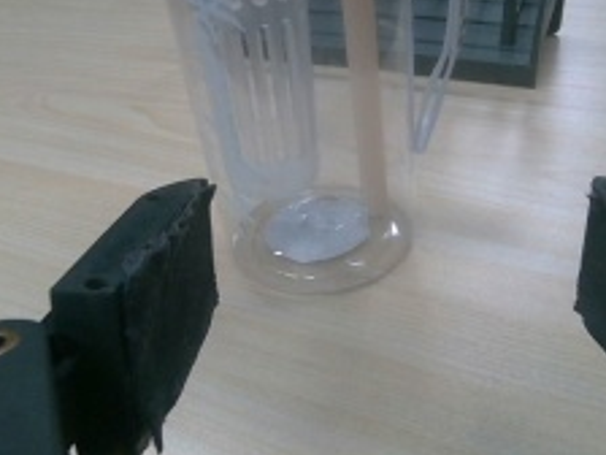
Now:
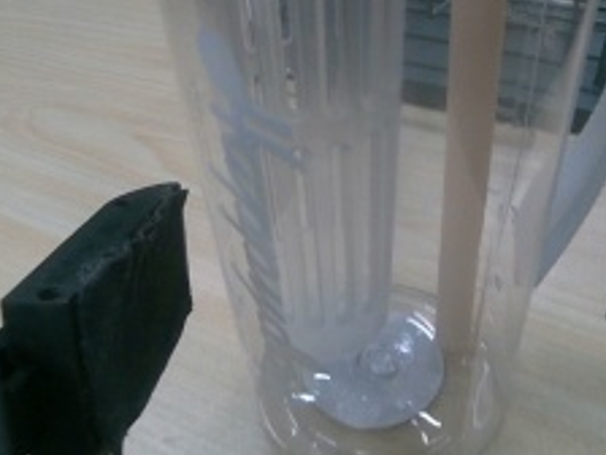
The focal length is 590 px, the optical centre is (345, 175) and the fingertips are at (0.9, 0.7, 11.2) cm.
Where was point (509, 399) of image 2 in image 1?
[414, 238]
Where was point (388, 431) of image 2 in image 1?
[327, 263]
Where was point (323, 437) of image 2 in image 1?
[282, 272]
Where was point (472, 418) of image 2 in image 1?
[385, 246]
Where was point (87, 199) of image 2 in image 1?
[98, 149]
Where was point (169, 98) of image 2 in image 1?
[160, 80]
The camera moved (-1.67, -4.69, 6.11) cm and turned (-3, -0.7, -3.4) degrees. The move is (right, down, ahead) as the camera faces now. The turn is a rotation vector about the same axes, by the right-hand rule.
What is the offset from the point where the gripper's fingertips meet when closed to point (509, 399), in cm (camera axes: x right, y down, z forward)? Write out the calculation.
Same point in image 1: (414, 238)
Lens distortion: small
Without the rotation = (414, 238) rotated by (3, 0.7, 3.4) degrees = (418, 211)
Shift in y = 211 - 399 = -188 px
Pixels from centre = 211 - 175 = 36 px
Depth = (focal length * move down - pixels from centre * move ahead) / shift = (590 * (-4.69) - 36 * 6.11) / (-188) = (-2767.1 - 219.96) / (-188) = -2987.06 / (-188) = 15.9 cm
Right of the camera = (x - centre x) * depth / focal length = (509 - 345) * 15.9 / 590 = 4.4 cm
Down from the camera = (y - centre y) * depth / focal length = (399 - 175) * 15.9 / 590 = 6.0 cm
From the fingertips = (right, down, depth) - fingertips = (4.4, 6.0, 15.9) - (0.9, 0.7, 11.2) = (3.5, 5.3, 4.7) cm
If I closed now, would that point be between the fingertips? no
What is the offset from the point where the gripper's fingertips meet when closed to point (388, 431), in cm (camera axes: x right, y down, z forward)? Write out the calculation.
Same point in image 1: (327, 263)
Lens distortion: small
Without the rotation = (327, 263) rotated by (3, 0.7, 3.4) degrees = (330, 231)
Shift in y = 231 - 431 = -200 px
Pixels from centre = 231 - 175 = 56 px
Depth = (focal length * move down - pixels from centre * move ahead) / shift = (590 * (-4.69) - 56 * 6.11) / (-200) = (-2767.1 - 342.16) / (-200) = -3109.26 / (-200) = 15.5 cm
Right of the camera = (x - centre x) * depth / focal length = (388 - 345) * 15.5 / 590 = 1.1 cm
Down from the camera = (y - centre y) * depth / focal length = (431 - 175) * 15.5 / 590 = 6.7 cm
From the fingertips = (right, down, depth) - fingertips = (1.1, 6.7, 15.5) - (0.9, 0.7, 11.2) = (0.2, 6.0, 4.3) cm
If I closed now, would that point be between the fingertips? no
